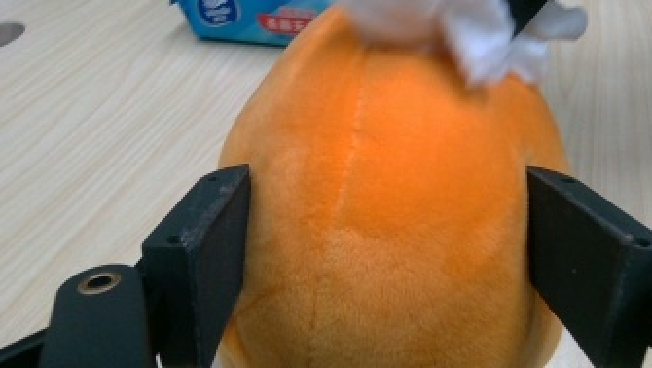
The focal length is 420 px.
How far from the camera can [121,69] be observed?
1.030 feet

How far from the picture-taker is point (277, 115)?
9.0 cm

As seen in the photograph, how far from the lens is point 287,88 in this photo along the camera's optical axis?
3.58 inches

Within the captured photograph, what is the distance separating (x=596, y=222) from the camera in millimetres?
69

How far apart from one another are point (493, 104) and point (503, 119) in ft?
0.041

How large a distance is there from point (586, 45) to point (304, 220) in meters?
0.305

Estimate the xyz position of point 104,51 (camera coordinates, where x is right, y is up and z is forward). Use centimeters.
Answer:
(-17.3, 10.4, 33.3)

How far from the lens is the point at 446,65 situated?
9.8 cm

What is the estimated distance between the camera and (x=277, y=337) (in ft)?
0.259

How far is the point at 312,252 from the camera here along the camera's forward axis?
0.250 ft

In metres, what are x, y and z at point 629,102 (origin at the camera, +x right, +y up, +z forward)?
(0.187, 0.050, 0.248)

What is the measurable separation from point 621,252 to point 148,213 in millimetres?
209

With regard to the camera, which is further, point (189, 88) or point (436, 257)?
point (189, 88)

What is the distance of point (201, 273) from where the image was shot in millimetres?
68

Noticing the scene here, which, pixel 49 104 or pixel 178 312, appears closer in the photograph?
pixel 178 312

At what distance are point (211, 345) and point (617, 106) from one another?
27.3cm

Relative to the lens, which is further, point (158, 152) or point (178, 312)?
point (158, 152)

